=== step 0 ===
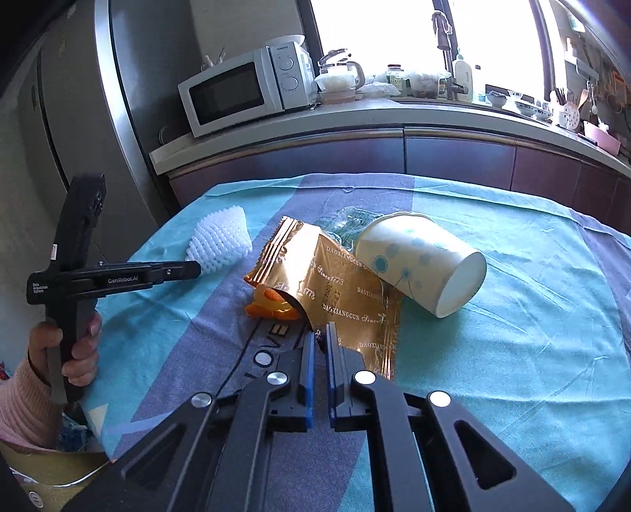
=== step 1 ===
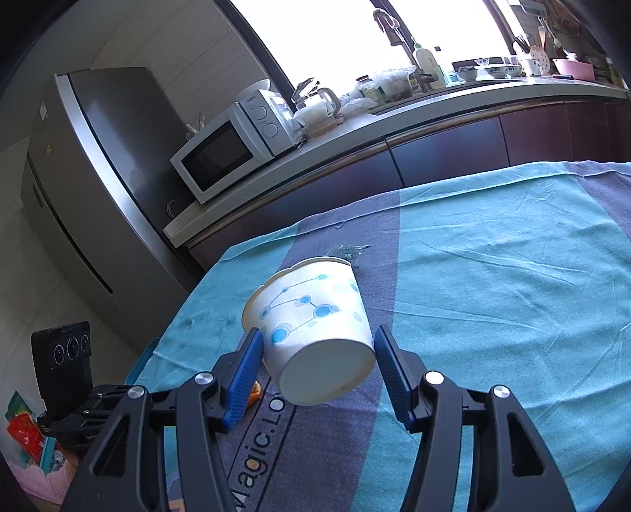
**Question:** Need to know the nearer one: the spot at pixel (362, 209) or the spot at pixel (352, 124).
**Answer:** Closer: the spot at pixel (362, 209)

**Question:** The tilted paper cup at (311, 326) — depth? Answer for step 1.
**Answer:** It's about 10.7 centimeters away.

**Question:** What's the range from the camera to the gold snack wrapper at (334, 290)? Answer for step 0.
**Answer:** The gold snack wrapper at (334, 290) sits about 14.2 centimeters away.

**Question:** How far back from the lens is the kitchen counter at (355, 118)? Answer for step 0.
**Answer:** 48.0 centimeters or so.

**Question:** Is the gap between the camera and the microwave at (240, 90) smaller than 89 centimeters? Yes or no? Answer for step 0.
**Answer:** Yes

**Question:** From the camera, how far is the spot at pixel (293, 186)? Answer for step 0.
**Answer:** Looks like 35.2 centimeters.

